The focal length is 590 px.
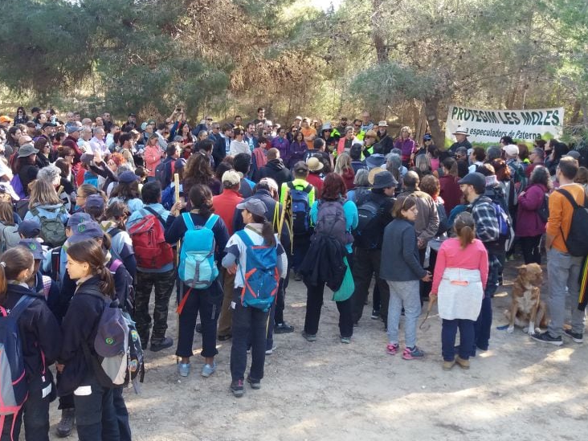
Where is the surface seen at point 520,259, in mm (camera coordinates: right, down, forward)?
(3497, 604, 9538)

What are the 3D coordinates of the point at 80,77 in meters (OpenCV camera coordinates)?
(-7.36, -4.93, 19.79)

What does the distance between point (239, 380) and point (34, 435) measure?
6.46ft

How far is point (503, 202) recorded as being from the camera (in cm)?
705

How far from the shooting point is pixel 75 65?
732 inches

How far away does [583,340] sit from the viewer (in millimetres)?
6753

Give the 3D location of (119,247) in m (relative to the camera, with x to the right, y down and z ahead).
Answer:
(-1.40, 0.22, 4.65)

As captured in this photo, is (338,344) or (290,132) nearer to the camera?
(338,344)

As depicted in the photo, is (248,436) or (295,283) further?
(295,283)

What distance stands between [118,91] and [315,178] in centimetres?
1156

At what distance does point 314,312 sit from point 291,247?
80 cm

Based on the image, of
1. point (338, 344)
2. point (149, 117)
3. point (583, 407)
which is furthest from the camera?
point (149, 117)

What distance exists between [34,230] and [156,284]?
162 cm

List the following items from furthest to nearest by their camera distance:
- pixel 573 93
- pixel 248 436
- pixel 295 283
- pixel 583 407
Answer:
pixel 573 93, pixel 295 283, pixel 583 407, pixel 248 436

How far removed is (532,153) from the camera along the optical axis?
8749 mm

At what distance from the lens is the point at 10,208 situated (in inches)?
189

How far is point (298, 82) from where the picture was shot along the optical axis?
64.5 feet

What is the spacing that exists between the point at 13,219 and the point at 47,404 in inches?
76.6

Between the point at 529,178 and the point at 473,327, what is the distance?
9.34 ft

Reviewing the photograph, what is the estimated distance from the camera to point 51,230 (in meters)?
4.92

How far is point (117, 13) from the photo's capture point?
16815 millimetres

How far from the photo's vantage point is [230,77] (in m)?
19.0

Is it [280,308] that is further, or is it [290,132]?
[290,132]
